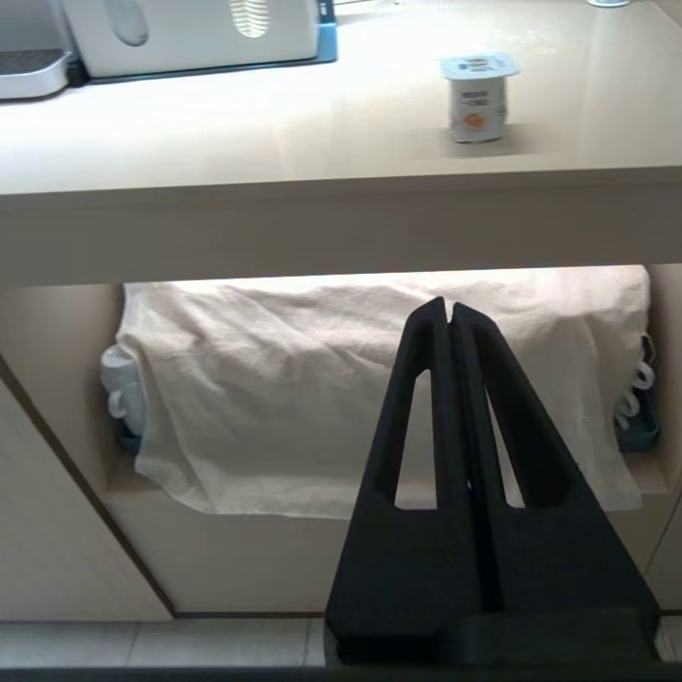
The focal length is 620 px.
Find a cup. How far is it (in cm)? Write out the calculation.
Position in the image: (479, 95)
Edges: (477, 54), (485, 141)
Size in pixels = √((485 − 477)² + (141 − 54)²) = 87 px
Physical size ≈ 7.3 cm
Distance from the camera = focal length × physical size ÷ size in pixels = 620 × 7.3 ÷ 87 = 52.0 cm
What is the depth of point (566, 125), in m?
0.57
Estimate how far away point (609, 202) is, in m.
0.53
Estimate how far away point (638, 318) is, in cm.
81.6
